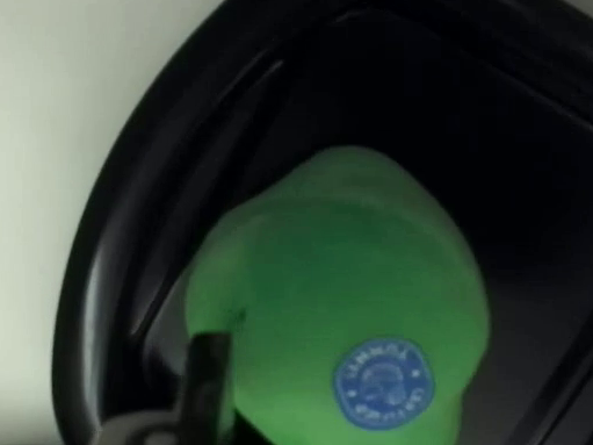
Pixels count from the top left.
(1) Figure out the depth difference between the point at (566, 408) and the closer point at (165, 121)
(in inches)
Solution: 1.4 inches
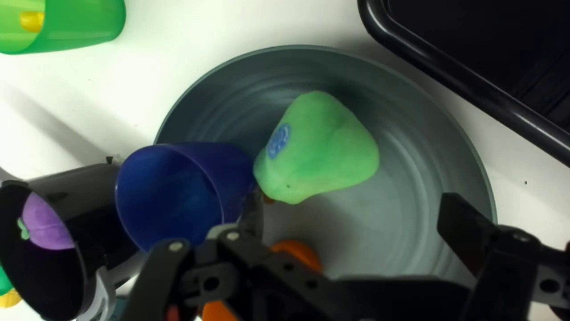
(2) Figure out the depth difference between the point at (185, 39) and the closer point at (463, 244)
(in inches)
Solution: 5.0 inches
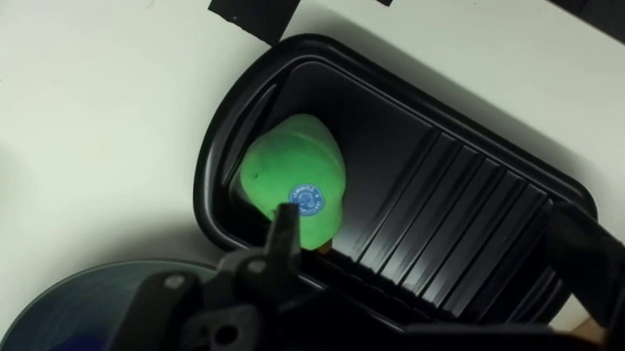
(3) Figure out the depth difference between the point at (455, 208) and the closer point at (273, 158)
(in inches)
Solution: 2.2 inches
